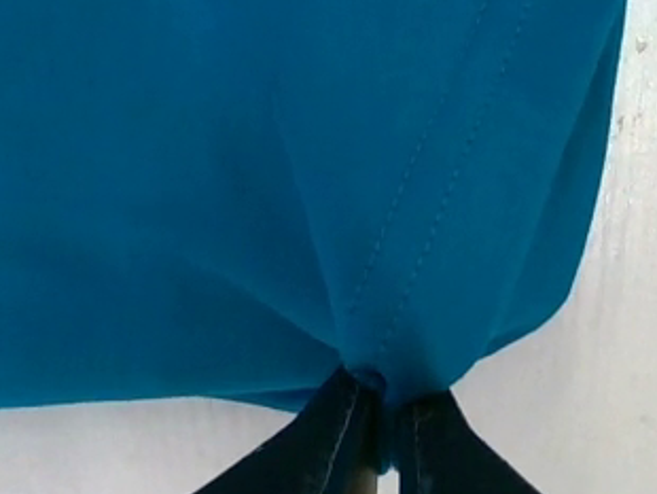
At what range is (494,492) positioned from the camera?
0.275ft

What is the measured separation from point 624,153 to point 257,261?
0.259ft

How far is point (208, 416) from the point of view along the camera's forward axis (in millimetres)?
183

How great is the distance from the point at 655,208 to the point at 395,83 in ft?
0.212

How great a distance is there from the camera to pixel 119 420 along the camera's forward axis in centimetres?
18.3

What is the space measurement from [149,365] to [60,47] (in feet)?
0.209

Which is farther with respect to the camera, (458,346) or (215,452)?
(215,452)

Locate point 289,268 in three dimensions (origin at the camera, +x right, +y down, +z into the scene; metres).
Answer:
(-0.007, 0.004, 0.163)

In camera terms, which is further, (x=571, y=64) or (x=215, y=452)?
(x=215, y=452)

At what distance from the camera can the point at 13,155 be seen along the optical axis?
163mm

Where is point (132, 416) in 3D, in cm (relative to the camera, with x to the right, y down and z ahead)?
(-4.2, 3.7, 18.3)

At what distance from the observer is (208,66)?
0.158 m

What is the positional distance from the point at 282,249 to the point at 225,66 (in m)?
0.036

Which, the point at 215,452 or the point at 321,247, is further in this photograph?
the point at 215,452

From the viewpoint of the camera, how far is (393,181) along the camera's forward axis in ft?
0.510

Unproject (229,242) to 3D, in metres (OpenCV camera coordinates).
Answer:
(-0.019, -0.001, 0.165)

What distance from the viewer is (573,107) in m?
0.159

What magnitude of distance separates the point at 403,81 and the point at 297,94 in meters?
0.020

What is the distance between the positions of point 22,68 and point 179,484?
3.66 inches

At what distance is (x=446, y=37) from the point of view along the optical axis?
0.506 feet

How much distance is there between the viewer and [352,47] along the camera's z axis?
15.6 cm
